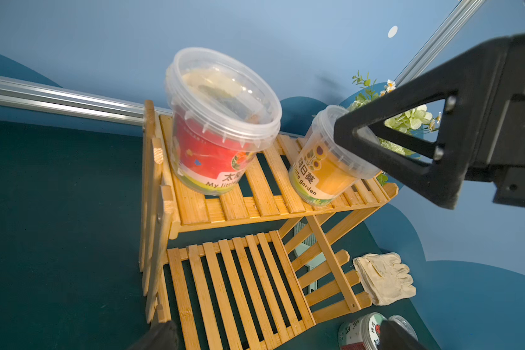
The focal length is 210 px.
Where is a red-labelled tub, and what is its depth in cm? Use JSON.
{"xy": [214, 130], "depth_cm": 11.0}
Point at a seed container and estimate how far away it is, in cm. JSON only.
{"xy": [326, 172], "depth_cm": 17.3}
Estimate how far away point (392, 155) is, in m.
0.122
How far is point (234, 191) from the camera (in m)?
0.173
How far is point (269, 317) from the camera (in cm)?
40.5
